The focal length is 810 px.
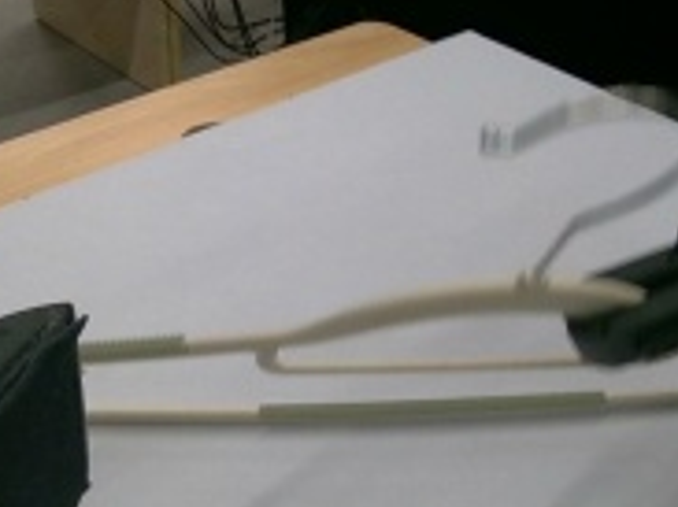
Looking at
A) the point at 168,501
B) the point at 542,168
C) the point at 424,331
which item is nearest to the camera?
the point at 168,501

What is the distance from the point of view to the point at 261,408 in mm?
337

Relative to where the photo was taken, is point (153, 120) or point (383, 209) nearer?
point (383, 209)

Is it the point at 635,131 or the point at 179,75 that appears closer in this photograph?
the point at 635,131

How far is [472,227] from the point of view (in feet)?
1.49

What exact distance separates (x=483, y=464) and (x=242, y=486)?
0.321 feet

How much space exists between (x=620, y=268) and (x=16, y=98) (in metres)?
1.73

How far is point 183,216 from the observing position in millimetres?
441

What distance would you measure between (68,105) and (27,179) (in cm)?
134.9

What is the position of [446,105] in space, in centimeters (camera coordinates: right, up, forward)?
(7.4, 10.2, 56.7)

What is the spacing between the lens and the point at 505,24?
129.1 centimetres

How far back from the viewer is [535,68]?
625 mm

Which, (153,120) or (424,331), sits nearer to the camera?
(424,331)

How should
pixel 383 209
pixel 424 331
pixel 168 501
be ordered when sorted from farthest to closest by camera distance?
pixel 383 209 > pixel 424 331 > pixel 168 501

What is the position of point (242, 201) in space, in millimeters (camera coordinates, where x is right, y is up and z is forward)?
(-55, 29, 456)

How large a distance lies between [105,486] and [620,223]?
1.052 feet

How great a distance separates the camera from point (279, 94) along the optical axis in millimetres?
605

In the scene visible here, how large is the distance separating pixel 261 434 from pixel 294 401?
0.92 inches

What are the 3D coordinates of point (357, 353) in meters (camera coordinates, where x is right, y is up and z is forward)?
(0.008, -0.046, 0.370)

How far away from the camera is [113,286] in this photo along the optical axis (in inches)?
15.39

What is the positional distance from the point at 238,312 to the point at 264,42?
1641mm

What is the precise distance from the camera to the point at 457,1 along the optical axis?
1.37 m

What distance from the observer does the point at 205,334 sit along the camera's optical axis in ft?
1.21
